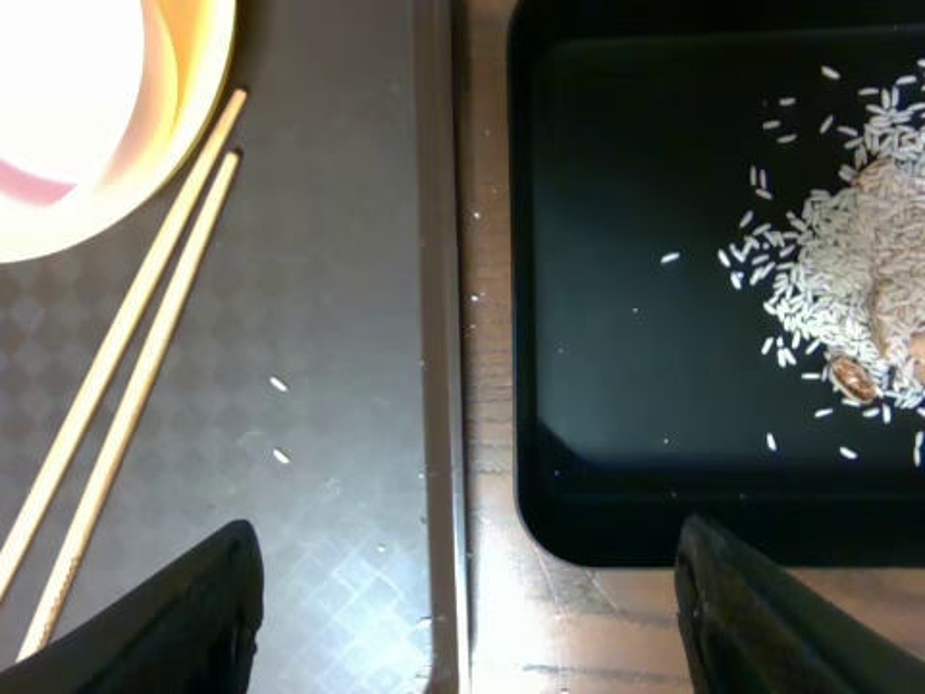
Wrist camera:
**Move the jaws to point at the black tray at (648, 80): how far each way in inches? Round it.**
3 inches right and 3 inches up to line up with the black tray.

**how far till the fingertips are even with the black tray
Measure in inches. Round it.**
Roughly 7 inches.

